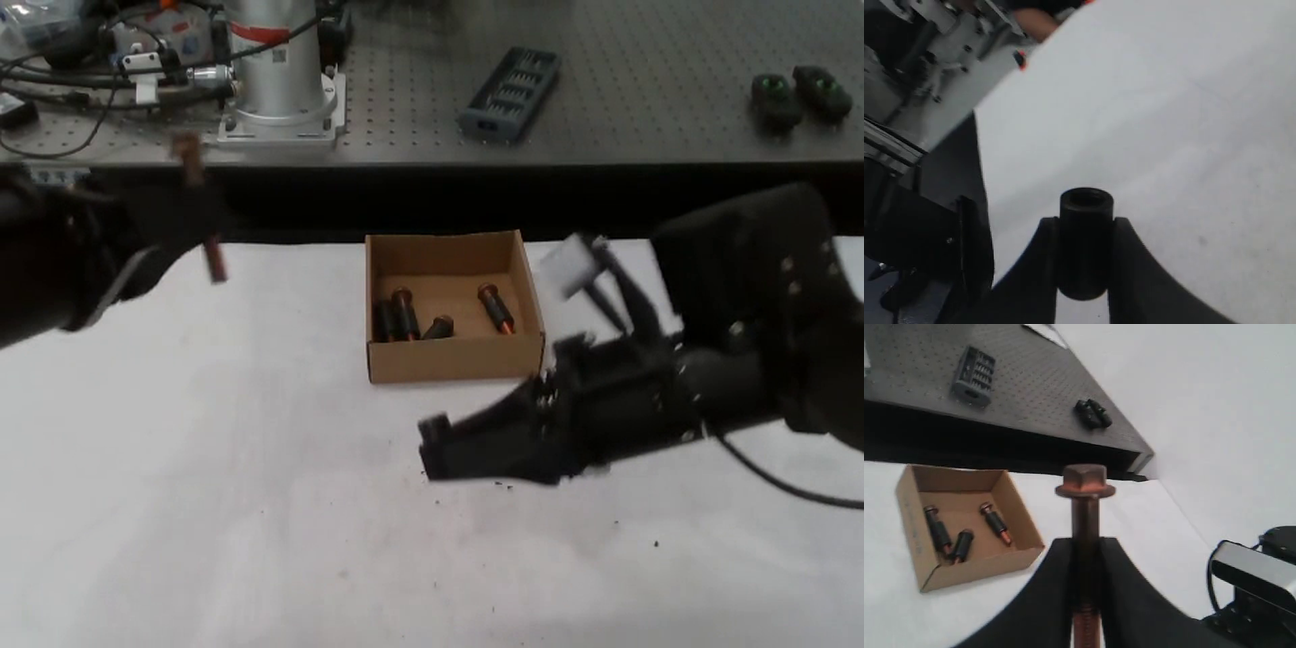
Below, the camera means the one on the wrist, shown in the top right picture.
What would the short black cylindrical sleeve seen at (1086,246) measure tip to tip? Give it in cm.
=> approx. 3.7 cm
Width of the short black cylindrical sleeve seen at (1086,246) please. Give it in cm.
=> approx. 1.7 cm
